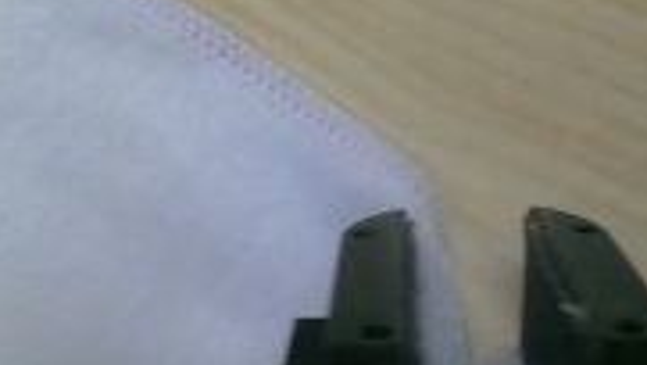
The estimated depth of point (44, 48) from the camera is 14.2 cm.
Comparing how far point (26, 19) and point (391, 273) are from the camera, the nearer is point (391, 273).
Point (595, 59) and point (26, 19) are 10.1 cm apart.
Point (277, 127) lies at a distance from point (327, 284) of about 2.9 cm.
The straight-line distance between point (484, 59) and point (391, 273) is 6.2 cm.
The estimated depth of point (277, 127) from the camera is 12.0 cm.
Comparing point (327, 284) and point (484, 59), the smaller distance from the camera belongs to point (327, 284).
